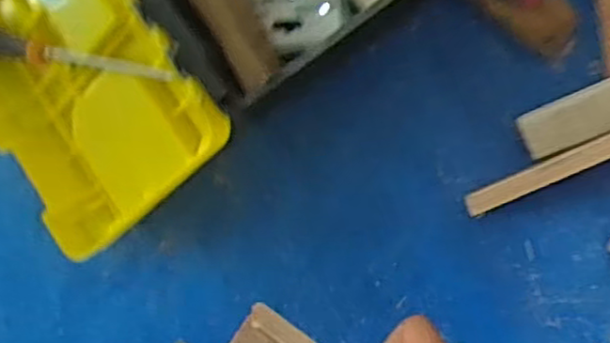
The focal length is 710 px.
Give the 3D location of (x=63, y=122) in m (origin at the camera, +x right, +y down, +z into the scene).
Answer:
(-0.224, -0.045, 0.653)

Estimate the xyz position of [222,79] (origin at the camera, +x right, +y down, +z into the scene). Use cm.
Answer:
(-6.2, -6.9, 53.2)

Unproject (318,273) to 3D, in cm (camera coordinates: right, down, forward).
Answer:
(1.2, 9.3, 64.4)

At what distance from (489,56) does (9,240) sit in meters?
0.48

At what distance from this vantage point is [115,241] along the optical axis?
63.9 centimetres

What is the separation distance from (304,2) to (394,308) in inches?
10.92

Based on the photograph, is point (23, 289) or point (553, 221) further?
point (23, 289)

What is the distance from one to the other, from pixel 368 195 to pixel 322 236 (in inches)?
2.20

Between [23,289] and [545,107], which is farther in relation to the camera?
[23,289]

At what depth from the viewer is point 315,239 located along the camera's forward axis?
64.6 cm

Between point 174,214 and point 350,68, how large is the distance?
20.9 centimetres

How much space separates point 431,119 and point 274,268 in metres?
0.20

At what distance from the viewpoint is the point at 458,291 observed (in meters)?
0.62

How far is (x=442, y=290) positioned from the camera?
0.63 metres

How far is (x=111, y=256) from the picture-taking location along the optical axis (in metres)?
0.65

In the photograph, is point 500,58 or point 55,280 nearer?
point 500,58

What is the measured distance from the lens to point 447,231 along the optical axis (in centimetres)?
62.7

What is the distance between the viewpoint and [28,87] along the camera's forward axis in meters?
0.66

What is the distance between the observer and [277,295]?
0.65 m

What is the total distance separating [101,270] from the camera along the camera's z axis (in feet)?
2.17

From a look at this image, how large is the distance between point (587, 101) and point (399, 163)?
163 mm
